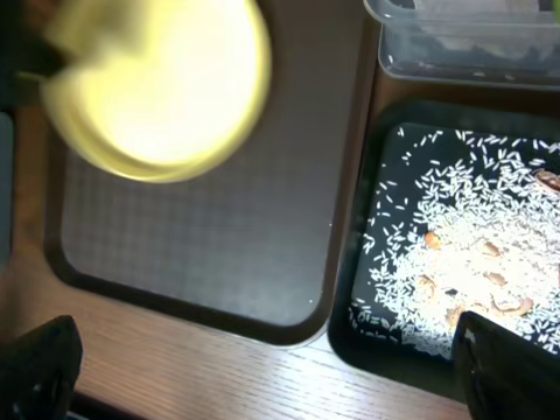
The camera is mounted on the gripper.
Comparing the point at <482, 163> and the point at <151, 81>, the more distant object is the point at <151, 81>.
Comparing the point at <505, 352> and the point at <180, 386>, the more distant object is the point at <180, 386>.
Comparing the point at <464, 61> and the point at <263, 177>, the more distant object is the point at <263, 177>.
